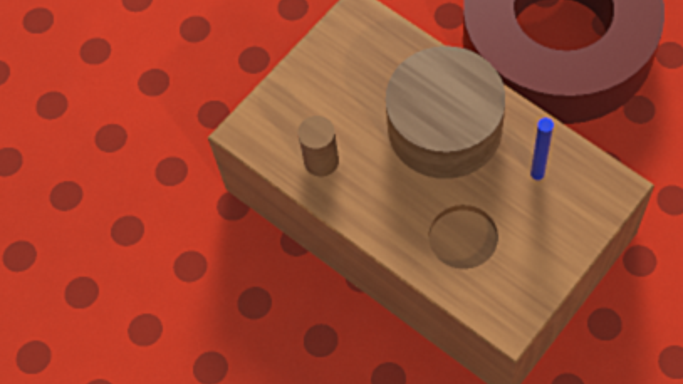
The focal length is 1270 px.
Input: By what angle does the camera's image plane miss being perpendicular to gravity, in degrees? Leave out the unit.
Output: 25
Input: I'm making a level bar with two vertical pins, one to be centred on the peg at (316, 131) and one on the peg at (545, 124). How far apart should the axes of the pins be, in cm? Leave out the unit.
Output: 6
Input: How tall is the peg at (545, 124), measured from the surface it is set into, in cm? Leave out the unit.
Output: 3
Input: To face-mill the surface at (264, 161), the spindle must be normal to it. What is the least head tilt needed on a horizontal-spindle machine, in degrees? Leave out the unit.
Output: 90
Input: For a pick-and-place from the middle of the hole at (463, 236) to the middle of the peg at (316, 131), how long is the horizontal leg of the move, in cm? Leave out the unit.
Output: 5
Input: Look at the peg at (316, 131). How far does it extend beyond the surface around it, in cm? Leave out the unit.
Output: 2
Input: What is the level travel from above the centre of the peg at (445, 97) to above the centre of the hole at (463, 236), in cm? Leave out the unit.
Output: 3
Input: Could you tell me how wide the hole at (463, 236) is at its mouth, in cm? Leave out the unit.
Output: 2
